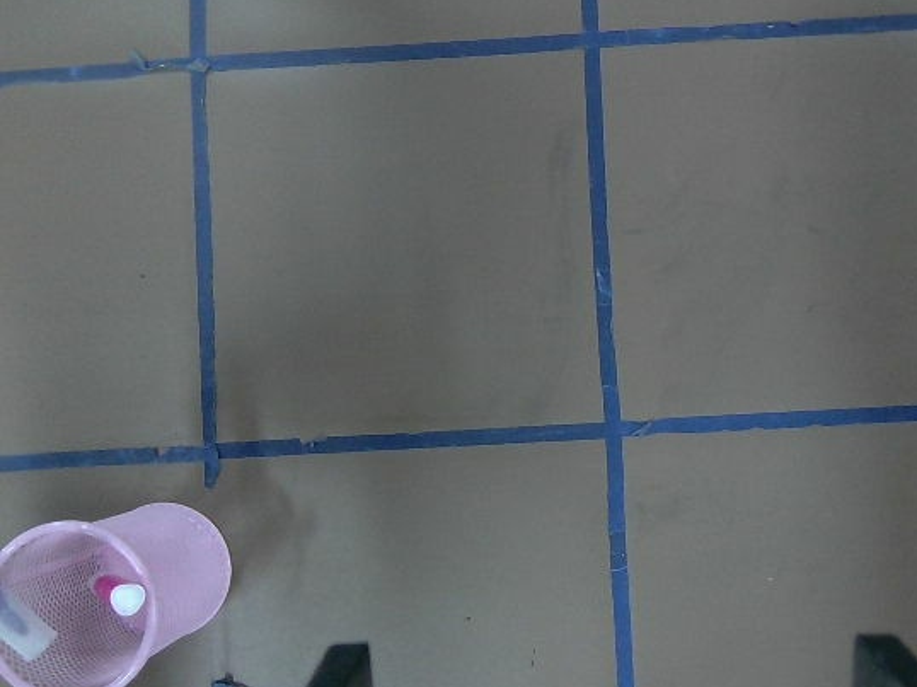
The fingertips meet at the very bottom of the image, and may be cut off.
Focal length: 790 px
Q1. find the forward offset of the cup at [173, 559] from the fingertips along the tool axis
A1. 24.9cm

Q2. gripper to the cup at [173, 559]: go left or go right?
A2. left

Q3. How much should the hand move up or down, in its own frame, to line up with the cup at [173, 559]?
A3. 6.9cm down

